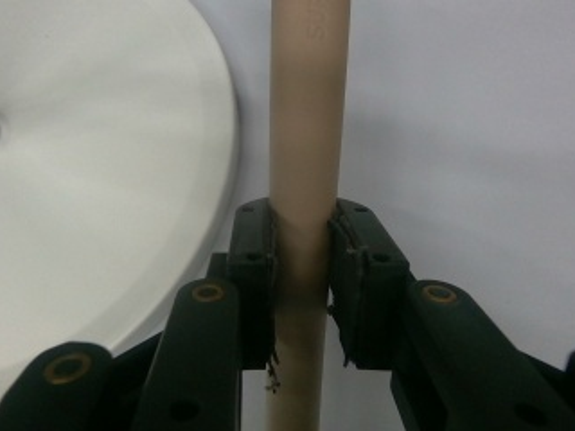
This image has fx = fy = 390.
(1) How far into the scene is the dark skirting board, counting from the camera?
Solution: No dark skirting board visible
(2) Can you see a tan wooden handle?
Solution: Yes
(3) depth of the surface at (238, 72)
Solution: Approximately 17.2 centimetres
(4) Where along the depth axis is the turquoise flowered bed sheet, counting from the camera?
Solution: Not in this picture
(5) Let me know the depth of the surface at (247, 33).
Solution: Approximately 17.8 centimetres
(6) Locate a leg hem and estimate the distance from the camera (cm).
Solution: Not visible
